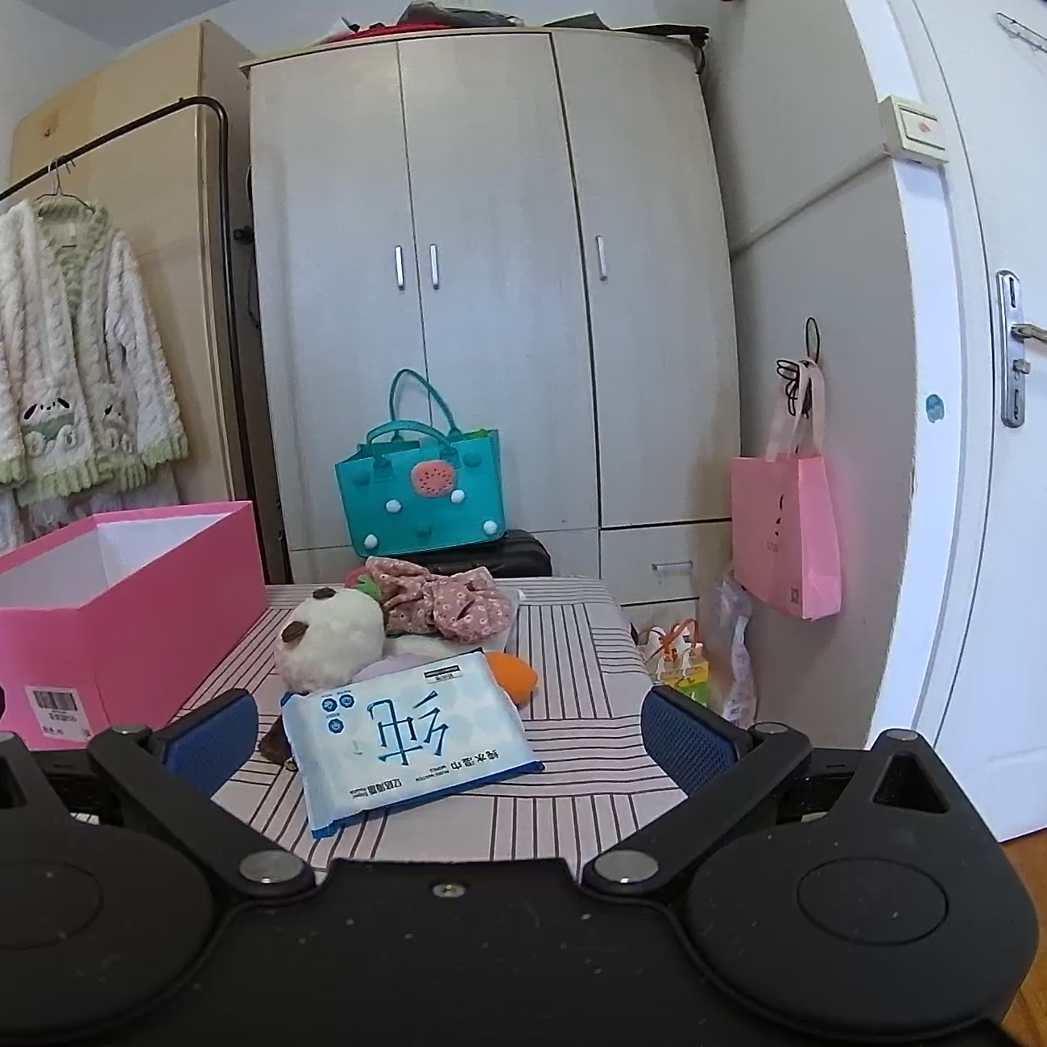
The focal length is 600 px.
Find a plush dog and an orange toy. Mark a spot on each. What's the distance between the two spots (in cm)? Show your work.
Plush dog: at (334, 637), depth ~ 39.0 cm
Orange toy: at (511, 677), depth ~ 37.5 cm
Difference across the image ~ 11.7 cm
Depth difference = 39.0 - 37.5 = 1.5 cm
Total distance = sqrt(difference across the image**2 + depth difference**2) = sqrt(11.7**2 + 1.5**2) = 11.8 cm
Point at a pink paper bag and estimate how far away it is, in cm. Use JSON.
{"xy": [785, 536], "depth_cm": 90.8}
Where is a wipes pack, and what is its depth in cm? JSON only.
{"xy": [407, 738], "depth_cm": 31.3}
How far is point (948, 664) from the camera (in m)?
0.660
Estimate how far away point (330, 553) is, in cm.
134.7
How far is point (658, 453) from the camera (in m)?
1.260
